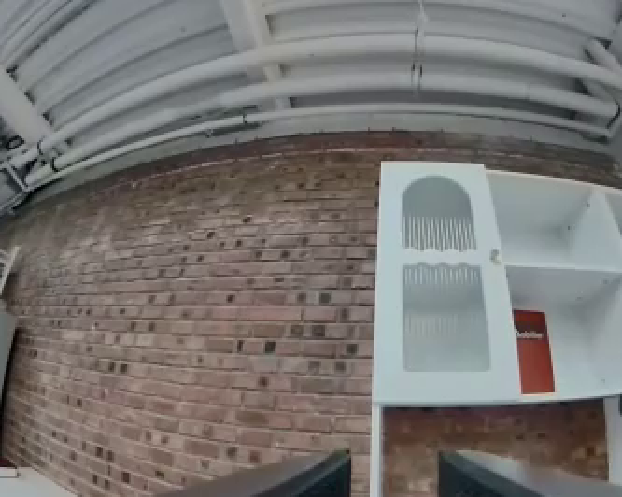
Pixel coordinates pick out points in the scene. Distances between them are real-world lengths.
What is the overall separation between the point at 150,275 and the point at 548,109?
2022 millimetres

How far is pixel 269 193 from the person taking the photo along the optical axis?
1.32 m

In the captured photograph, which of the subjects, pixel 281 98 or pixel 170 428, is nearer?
pixel 170 428

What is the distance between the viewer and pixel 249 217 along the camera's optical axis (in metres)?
1.27

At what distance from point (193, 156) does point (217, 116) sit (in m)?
0.29

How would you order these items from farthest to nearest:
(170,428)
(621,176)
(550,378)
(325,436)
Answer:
(621,176)
(170,428)
(325,436)
(550,378)

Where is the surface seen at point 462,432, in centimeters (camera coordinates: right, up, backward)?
(41.4, -52.4, -61.3)

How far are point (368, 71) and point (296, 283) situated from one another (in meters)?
1.00

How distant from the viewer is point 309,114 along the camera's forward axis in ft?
4.50

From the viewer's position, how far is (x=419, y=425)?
66.4cm

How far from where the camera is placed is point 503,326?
0.47 metres

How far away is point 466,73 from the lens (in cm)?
112.9

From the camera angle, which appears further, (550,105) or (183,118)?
(183,118)

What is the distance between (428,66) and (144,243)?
153.1cm

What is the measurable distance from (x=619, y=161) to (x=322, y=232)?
1.68 metres

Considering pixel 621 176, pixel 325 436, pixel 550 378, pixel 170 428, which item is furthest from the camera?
pixel 621 176

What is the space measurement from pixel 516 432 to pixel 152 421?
1.25 m

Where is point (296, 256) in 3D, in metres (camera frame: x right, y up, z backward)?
(-0.057, -0.031, -1.095)

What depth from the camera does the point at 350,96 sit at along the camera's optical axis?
4.393ft

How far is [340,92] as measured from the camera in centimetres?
134.1

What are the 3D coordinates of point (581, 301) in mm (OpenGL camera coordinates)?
(825, -128, -606)

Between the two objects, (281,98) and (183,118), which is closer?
(281,98)

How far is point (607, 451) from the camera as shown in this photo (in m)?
0.41
